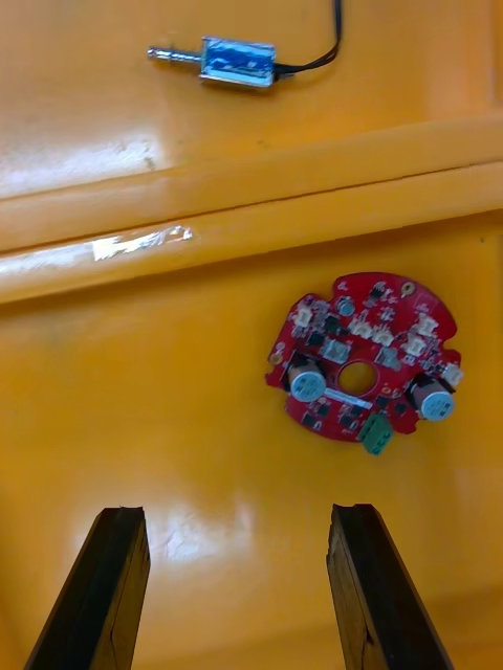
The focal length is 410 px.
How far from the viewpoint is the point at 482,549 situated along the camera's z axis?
0.241m

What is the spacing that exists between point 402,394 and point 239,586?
0.477ft

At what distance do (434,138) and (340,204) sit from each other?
0.036 meters

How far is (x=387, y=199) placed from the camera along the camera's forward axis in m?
0.131

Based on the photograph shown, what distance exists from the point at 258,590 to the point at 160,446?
0.107 m

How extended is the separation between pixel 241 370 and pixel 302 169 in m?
0.108

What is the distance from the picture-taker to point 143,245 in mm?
130

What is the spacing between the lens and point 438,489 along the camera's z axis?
230 millimetres

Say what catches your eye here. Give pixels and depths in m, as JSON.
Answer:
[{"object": "round red circuit board", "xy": [362, 370], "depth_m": 0.207}]

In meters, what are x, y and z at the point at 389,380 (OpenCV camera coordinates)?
(0.073, 0.028, 0.203)

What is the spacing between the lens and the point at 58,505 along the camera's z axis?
0.711 feet

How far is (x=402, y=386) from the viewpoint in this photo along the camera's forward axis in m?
0.203

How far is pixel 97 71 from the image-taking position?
17.6 centimetres

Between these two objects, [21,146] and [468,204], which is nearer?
[468,204]

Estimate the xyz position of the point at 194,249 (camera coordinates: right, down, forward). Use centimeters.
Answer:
(-1.5, -2.4, 13.1)

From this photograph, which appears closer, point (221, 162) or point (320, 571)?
point (221, 162)

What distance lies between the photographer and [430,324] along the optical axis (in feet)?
0.617

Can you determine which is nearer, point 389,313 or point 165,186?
point 165,186
